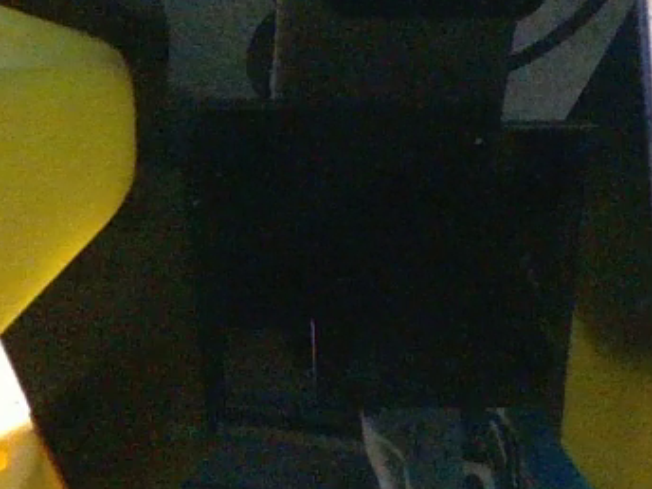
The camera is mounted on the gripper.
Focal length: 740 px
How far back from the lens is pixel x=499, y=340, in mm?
~78 millimetres

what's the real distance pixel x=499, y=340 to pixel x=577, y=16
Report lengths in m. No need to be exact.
~0.03 metres

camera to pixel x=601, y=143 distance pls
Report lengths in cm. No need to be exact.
~7 centimetres

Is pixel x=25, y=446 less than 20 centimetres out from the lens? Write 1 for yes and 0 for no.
1

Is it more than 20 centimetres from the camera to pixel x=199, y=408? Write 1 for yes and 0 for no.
0

